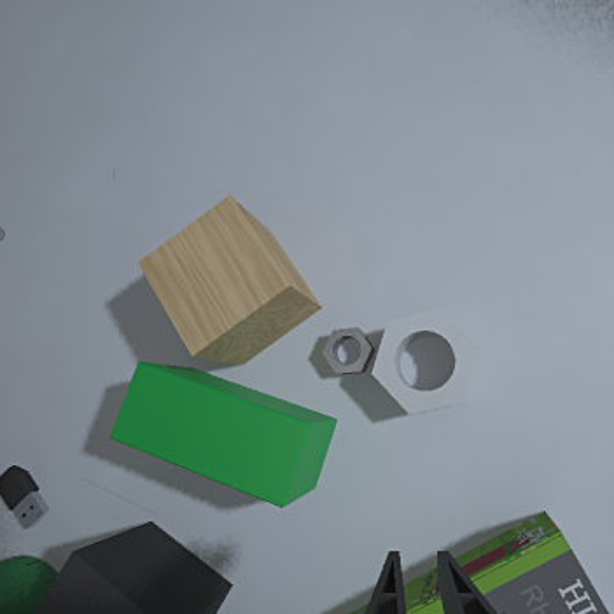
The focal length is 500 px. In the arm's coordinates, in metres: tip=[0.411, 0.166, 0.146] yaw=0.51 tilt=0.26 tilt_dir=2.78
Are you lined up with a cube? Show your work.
Cube: pixel (133, 586)
Going straight down, the gripper lands at: (437, 491)
Error right in the picture ≈ -0.109 m
Error up in the picture ≈ -0.029 m
Picture right, in the arm's axes = (cos(yaw), sin(yaw)) = (cos(0.51), sin(0.51)) = (0.873, 0.488)
Picture up, in the arm's axes = (-sin(yaw), cos(yaw)) = (-0.488, 0.873)
Move = error right × picture right + error up × picture up = -0.109 × (0.873, 0.488) + (-0.029) × (-0.488, 0.873) = (-0.081, -0.079) m
Goal = tip + move = (0.411, 0.166) + (-0.081, -0.079) = (0.330, 0.087) m
Length of the move = √((-0.081)² + (-0.079)²) = 0.113 m
Lined up (within 0.02 m)? 0.113 ≥ 0.02, so no
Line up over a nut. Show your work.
Nut: pixel (399, 336)
Going straight down, the gripper lands at: (437, 491)
Error right in the picture ≈ -0.013 m
Error up in the picture ≈ 0.063 m
Picture right, in the arm's axes = (cos(yaw), sin(yaw)) = (cos(0.51), sin(0.51)) = (0.873, 0.488)
Picture up, in the arm's axes = (-sin(yaw), cos(yaw)) = (-0.488, 0.873)
Move = error right × picture right + error up × picture up = -0.013 × (0.873, 0.488) + 0.063 × (-0.488, 0.873) = (-0.042, 0.049) m
Goal = tip + move = (0.411, 0.166) + (-0.042, 0.049) = (0.369, 0.215) m
Length of the move = √((-0.042)² + 0.049²) = 0.065 m
Lined up to begin with (within 0.02 m)? 0.065 ≥ 0.02, so no
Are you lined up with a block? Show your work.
Block: pixel (224, 431)
Going straight down, the gripper lands at: (437, 491)
Error right in the picture ≈ -0.076 m
Error up in the picture ≈ 0.026 m
Picture right, in the arm's axes = (cos(yaw), sin(yaw)) = (cos(0.51), sin(0.51)) = (0.873, 0.488)
Picture up, in the arm's axes = (-sin(yaw), cos(yaw)) = (-0.488, 0.873)
Move = error right × picture right + error up × picture up = -0.076 × (0.873, 0.488) + 0.026 × (-0.488, 0.873) = (-0.079, -0.014) m
Goal = tip + move = (0.411, 0.166) + (-0.079, -0.014) = (0.332, 0.152) m
Length of the move = √((-0.079)² + (-0.014)²) = 0.080 m
Lined up (within 0.02 m)? 0.080 ≥ 0.02, so no
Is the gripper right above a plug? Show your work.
Plug: pixel (21, 495)
Going straight down, the gripper lands at: (437, 491)
Error right in the picture ≈ -0.194 m
Error up in the picture ≈ -0.006 m
Picture right, in the arm's axes = (cos(yaw), sin(yaw)) = (cos(0.51), sin(0.51)) = (0.873, 0.488)
Picture up, in the arm's axes = (-sin(yaw), cos(yaw)) = (-0.488, 0.873)
Move = error right × picture right + error up × picture up = -0.194 × (0.873, 0.488) + (-0.006) × (-0.488, 0.873) = (-0.166, -0.100) m
Goal = tip + move = (0.411, 0.166) + (-0.166, -0.100) = (0.245, 0.066) m
Length of the move = √((-0.166)² + (-0.100)²) = 0.194 m
Lined up (within 0.02 m)? 0.194 ≥ 0.02, so no
